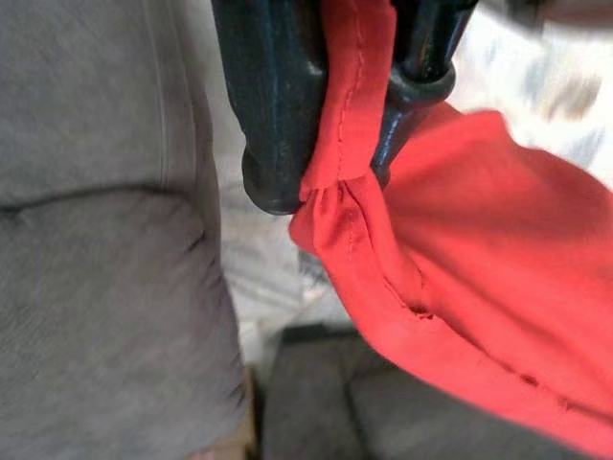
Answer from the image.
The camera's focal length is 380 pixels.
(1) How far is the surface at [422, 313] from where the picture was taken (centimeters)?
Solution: Maybe 9.4 centimeters.
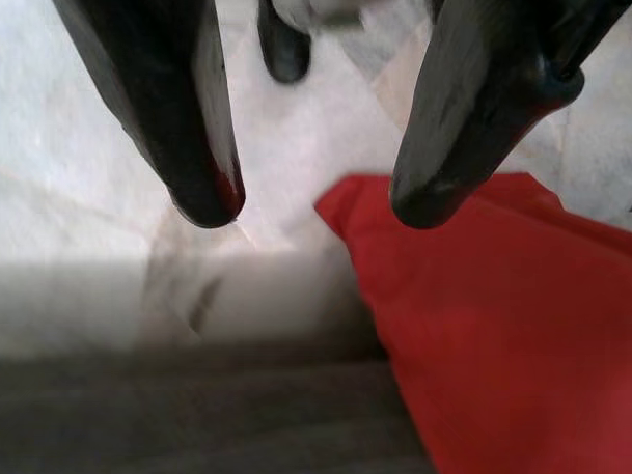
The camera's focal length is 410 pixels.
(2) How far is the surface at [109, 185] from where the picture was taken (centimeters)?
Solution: Maybe 59.4 centimeters.
